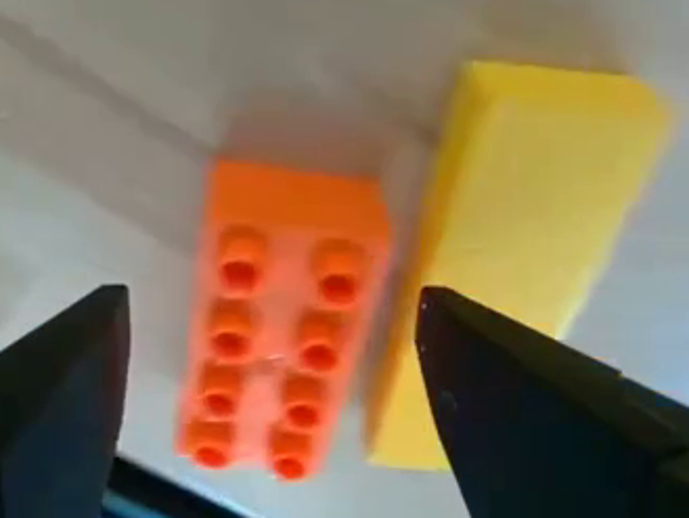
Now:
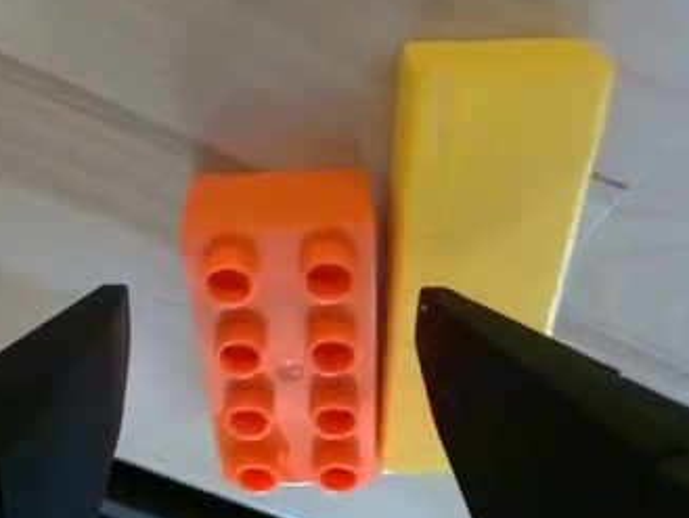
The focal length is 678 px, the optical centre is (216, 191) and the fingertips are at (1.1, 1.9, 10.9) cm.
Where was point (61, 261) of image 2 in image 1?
[20, 222]
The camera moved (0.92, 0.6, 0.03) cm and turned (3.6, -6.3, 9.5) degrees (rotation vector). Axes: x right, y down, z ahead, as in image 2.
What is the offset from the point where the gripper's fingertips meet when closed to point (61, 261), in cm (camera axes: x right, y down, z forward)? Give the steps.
In image 1: (20, 222)
Lens distortion: small
Corrected for the turn = (20, 222) rotated by (-3.6, 6.3, -9.5) degrees = (108, 289)
Disparity in x = 108 - 61 = 47 px
Pixels from centre = 108 - 216 = -108 px
Depth = (focal length * move right - pixels from centre * move ahead) / disparity = (678 * 0.92 - (-108) * 0.03) / 47 = (623.76 - (-3.24)) / 47 = 627 / 47 = 13.3 cm
Right of the camera = (x - centre x) * depth / focal length = (61 - 216) * 13.3 / 678 = -3.0 cm
Down from the camera = (y - centre y) * depth / focal length = (261 - 191) * 13.3 / 678 = 1.4 cm
Offset = (right, down, depth) - fingertips = (-3.0, 1.4, 13.3) - (1.1, 1.9, 10.9) = (-4.1, -0.5, 2.4) cm
Is that point where the fingertips would close? no
